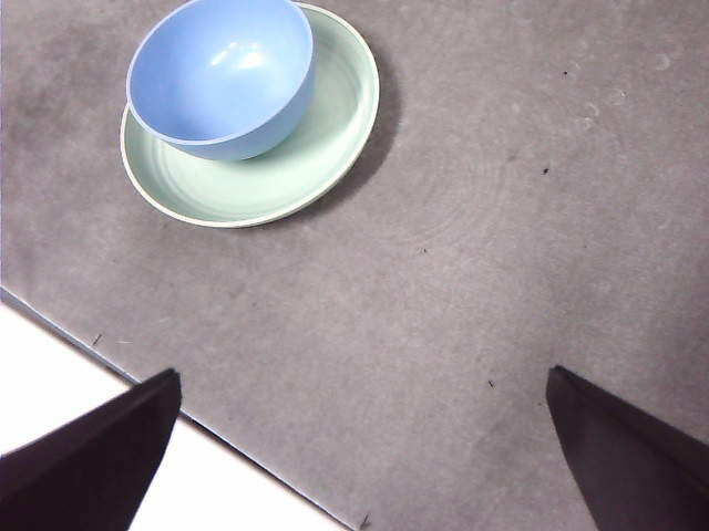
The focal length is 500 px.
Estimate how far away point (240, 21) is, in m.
0.39
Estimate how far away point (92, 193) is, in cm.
40.1
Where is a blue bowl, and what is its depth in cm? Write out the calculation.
Pixel: (219, 82)
Edge pixels: (126, 79), (312, 79)
Apparent span = 312 − 126 = 186 px
True span ≈ 13.6 cm
Distance from the camera = focal length × true span ÷ apparent span = 500 × 13.6 ÷ 186 = 36.6 cm
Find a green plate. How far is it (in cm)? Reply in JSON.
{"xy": [261, 188], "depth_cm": 36.9}
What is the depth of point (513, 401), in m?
0.29
